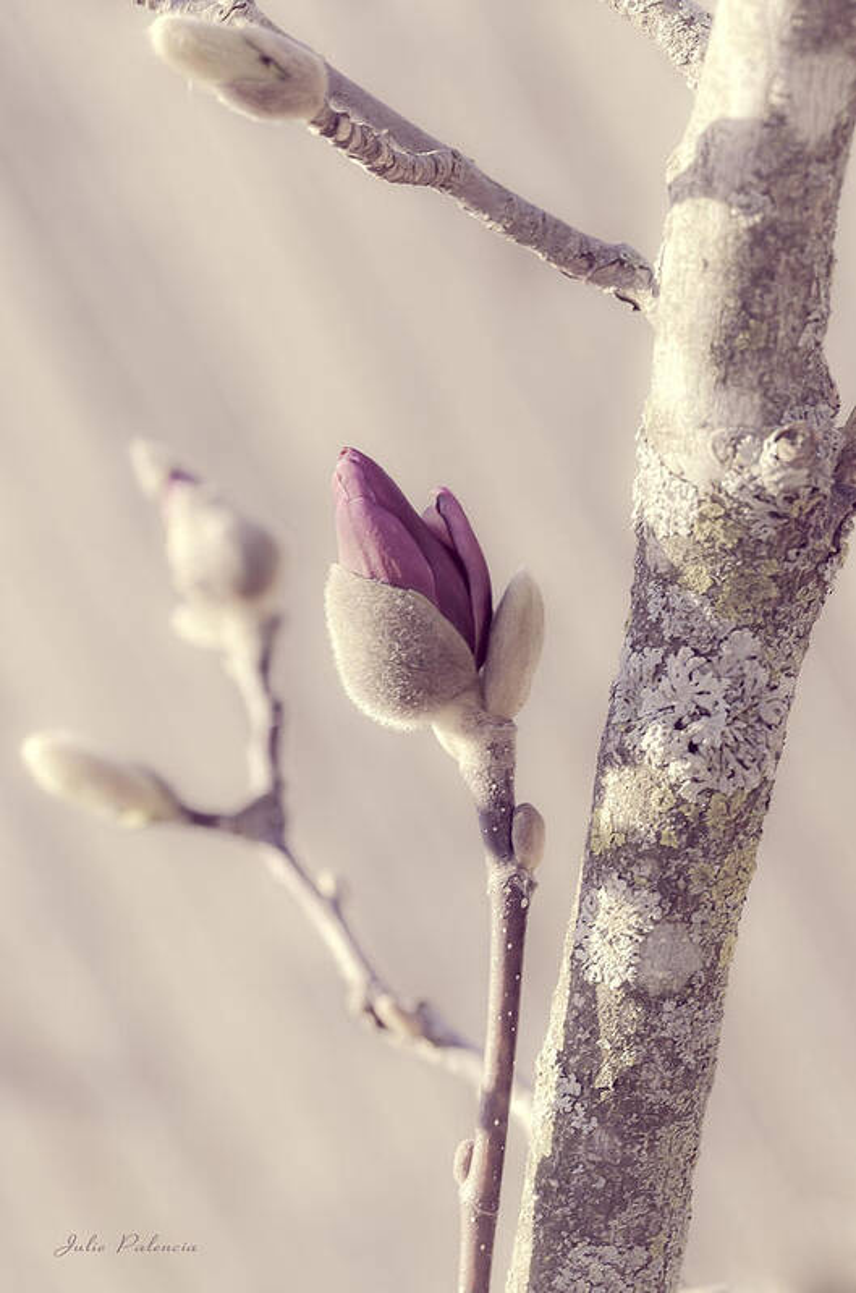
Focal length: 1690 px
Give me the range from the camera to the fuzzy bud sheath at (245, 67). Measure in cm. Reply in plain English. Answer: Measured from the camera, the fuzzy bud sheath at (245, 67) is 22 cm away.
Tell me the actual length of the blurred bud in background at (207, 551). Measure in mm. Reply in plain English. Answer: Taking its longest dimension, the blurred bud in background at (207, 551) measures about 31 mm.
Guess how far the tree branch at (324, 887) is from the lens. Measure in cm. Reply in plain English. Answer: Relative to the camera, the tree branch at (324, 887) sits at a depth of 29 cm.
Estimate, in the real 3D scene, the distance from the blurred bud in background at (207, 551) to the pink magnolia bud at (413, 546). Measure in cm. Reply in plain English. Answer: Going straight from the blurred bud in background at (207, 551) to the pink magnolia bud at (413, 546) covers 3 cm.
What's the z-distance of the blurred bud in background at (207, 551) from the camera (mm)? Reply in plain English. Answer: From where the picture was taken, the blurred bud in background at (207, 551) is about 247 mm away.
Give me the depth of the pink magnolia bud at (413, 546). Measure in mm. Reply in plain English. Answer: The camera is separated from the pink magnolia bud at (413, 546) by 248 mm.
